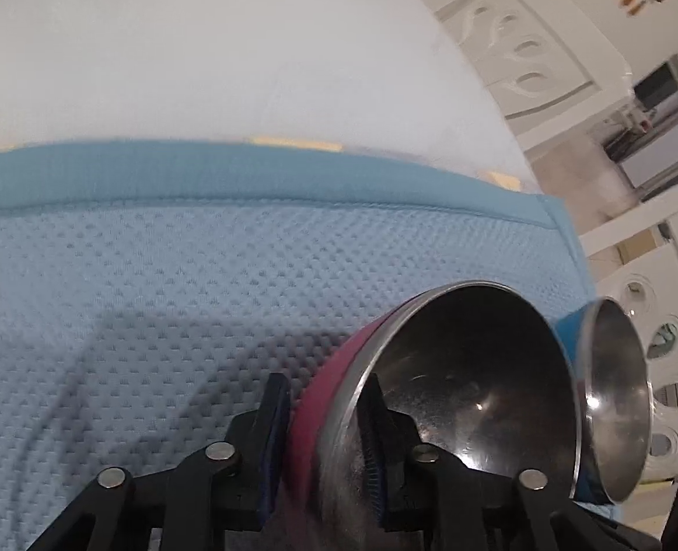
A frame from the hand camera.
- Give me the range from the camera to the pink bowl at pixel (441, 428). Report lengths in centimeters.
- About 15.2 centimeters from the camera.
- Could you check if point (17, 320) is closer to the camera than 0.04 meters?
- no
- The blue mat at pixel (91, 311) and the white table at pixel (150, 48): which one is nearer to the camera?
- The blue mat is closest.
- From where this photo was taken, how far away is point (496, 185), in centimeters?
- Approximately 26.3 centimeters.
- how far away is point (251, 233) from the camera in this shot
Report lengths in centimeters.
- The camera is 15.6 centimeters from point (251, 233).
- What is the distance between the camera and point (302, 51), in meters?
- About 0.243 meters from the camera.
